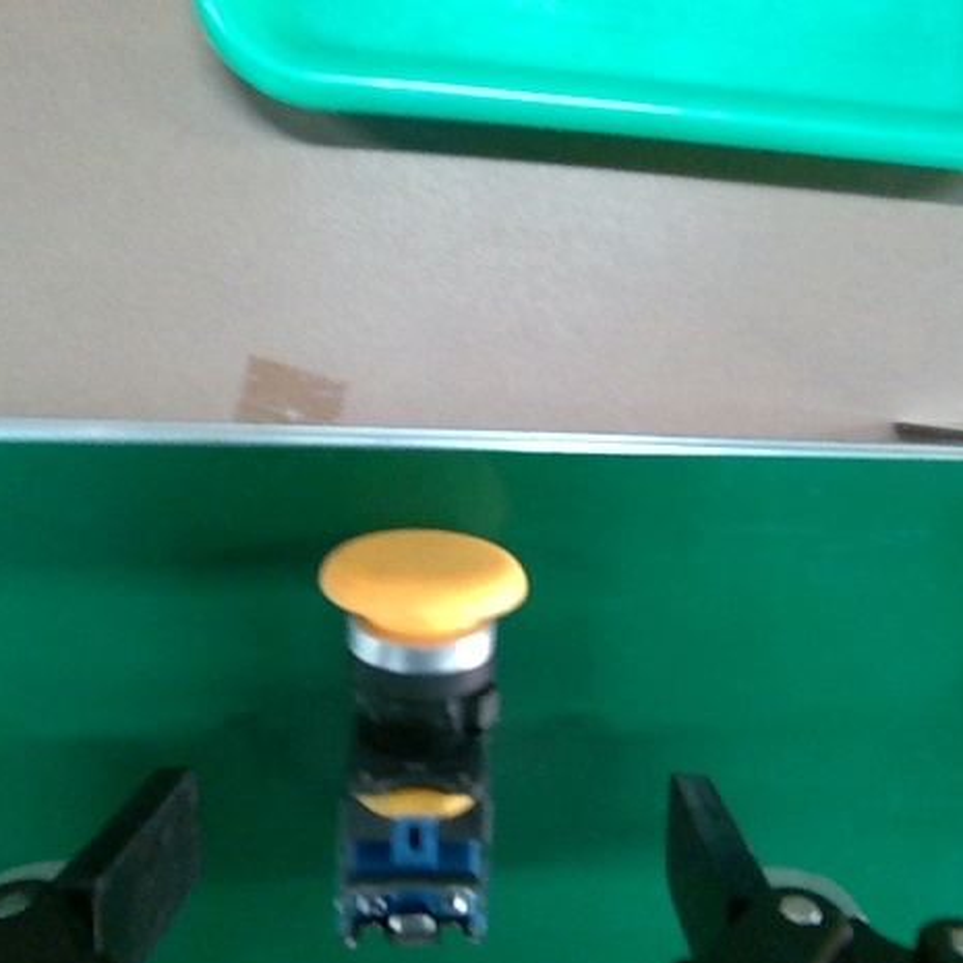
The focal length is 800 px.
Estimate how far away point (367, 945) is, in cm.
18.6
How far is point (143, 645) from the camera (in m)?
0.170
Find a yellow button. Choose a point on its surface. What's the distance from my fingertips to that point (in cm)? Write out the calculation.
Where the fingertips would meet: at (441, 792), depth ≈ 16.4 cm
Yellow button: at (417, 585), depth ≈ 15.1 cm
Ahead = object depth - fingertip depth = 15.1 - 16.4 = -1.3 cm
Right of the fingertips ≈ -0.4 cm
Down from the fingertips ≈ -4.4 cm
Distance = √(ahead² + right² + down²) = √((-1.3)² + (-0.4)² + (-4.4)²) = 4.6 cm
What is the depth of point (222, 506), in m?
0.166
